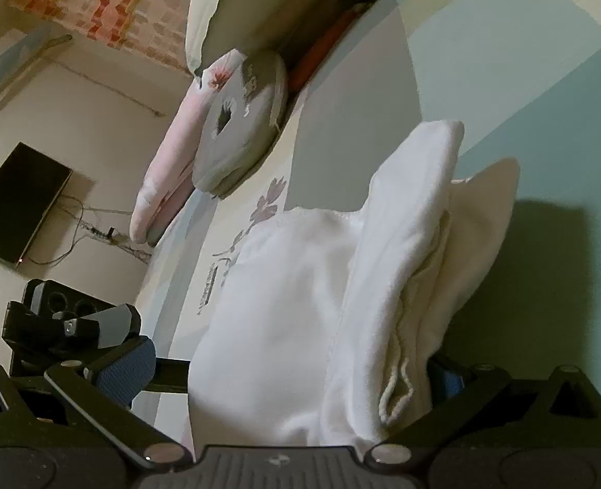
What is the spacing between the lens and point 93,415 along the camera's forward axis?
0.06m

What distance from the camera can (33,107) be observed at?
2080 mm

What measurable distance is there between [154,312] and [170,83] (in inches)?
94.15

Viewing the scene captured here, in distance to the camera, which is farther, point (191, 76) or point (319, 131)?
point (191, 76)

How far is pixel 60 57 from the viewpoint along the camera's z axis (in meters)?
2.36

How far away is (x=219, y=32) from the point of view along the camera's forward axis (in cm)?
62.1

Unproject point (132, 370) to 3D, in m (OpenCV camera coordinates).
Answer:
(-0.051, 0.039, 0.106)

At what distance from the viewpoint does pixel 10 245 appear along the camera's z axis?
1624 mm

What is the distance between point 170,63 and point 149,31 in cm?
31.5

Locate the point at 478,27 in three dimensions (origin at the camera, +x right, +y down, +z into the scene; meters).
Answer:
(0.167, -0.199, 0.286)

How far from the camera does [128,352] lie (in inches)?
4.18

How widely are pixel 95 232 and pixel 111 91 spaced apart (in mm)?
1234

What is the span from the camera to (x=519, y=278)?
0.17 meters

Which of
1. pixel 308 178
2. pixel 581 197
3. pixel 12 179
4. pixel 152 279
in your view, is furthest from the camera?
pixel 12 179

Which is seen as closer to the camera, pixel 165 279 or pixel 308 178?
pixel 308 178

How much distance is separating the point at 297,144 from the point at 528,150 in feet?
1.37

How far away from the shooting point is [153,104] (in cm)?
271.3

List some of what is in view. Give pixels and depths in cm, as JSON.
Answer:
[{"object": "bedsheet", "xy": [575, 94], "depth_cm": 17.2}, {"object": "dark screen", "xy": [14, 207], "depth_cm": 170.7}, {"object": "air conditioner", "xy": [2, 69], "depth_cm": 184.2}]
